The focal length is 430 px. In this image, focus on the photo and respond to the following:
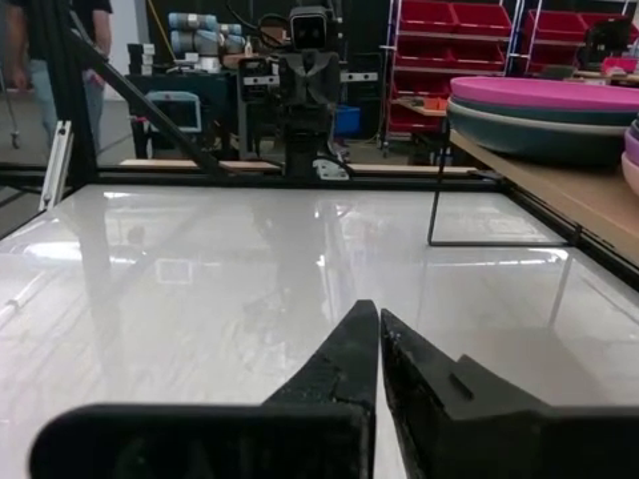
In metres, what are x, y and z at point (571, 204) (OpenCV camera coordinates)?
(0.162, -0.023, 0.271)

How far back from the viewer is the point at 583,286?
0.47 metres

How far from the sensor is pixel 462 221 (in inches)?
23.67

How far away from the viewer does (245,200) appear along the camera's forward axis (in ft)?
2.12

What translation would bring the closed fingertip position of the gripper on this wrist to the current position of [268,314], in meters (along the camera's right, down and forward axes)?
(-0.061, 0.052, 0.299)

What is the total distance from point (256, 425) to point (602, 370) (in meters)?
0.40

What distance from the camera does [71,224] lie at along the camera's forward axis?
1.826 ft

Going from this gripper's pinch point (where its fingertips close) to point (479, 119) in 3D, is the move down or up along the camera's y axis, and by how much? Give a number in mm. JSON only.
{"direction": "up", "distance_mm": 127}

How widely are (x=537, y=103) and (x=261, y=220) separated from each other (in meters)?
0.37

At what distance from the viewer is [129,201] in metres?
0.63

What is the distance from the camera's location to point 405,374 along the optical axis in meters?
0.08

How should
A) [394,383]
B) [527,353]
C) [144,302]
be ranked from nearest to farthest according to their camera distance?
[394,383] < [527,353] < [144,302]

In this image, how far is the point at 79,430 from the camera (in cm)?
3.7

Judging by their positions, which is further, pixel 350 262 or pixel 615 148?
pixel 350 262

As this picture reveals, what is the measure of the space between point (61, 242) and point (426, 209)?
0.49 meters

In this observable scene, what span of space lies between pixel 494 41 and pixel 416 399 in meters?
4.34

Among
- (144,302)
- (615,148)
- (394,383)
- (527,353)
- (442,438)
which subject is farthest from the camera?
(144,302)

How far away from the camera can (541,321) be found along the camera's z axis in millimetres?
406

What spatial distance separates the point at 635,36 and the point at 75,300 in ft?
13.92

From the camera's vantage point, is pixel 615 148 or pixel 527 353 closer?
pixel 615 148

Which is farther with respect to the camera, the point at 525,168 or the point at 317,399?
the point at 525,168

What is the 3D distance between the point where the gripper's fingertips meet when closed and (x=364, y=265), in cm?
38.7

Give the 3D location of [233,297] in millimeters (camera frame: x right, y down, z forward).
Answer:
(-85, 58, 431)

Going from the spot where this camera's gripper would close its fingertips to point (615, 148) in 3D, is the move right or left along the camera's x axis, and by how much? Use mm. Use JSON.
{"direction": "right", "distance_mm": 214}

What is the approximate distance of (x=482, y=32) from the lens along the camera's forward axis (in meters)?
3.73

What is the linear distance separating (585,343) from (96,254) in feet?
1.68

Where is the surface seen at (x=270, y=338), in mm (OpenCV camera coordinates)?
(-42, 87, 376)
